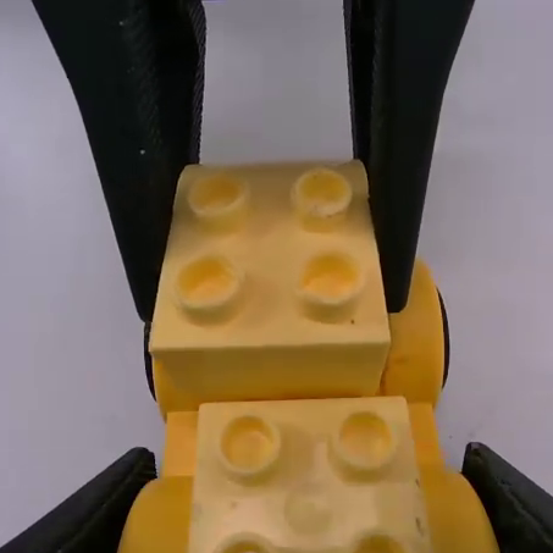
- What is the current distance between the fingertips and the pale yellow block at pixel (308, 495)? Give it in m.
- approx. 0.031 m
